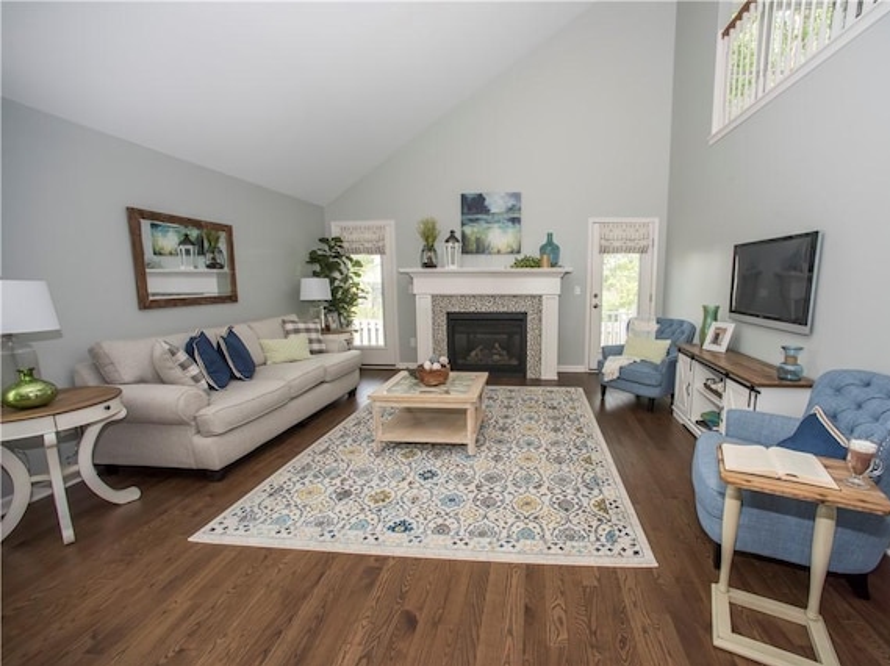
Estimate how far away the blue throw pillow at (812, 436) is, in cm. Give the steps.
Edges: (803, 417), (845, 458)
Real span ≈ 25.1 cm
Apparent span = √((845 − 803)² + (458 − 417)²) = 59 px
Focal length ≈ 390 px
Depth = focal length × real span / apparent span = 390 × 25.1 / 59 = 165.9 cm
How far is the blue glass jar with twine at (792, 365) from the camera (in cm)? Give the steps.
Edges: (790, 345), (790, 380)
Real span ≈ 22.9 cm
Apparent span = 380 − 345 = 35 px
Depth = focal length × real span / apparent span = 390 × 22.9 / 35 = 255.2 cm
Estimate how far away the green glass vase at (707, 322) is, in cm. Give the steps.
Edges: (706, 304), (701, 347)
Real span ≈ 39.8 cm
Apparent span = √((706 − 701)² + (347 − 304)²) = 43 px
Depth = focal length × real span / apparent span = 390 × 39.8 / 43 = 361.0 cm
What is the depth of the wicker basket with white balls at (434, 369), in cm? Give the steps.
Edges: (413, 371), (450, 371)
Real span ≈ 29.1 cm
Apparent span = 450 − 413 = 37 px
Depth = focal length × real span / apparent span = 390 × 29.1 / 37 = 306.7 cm
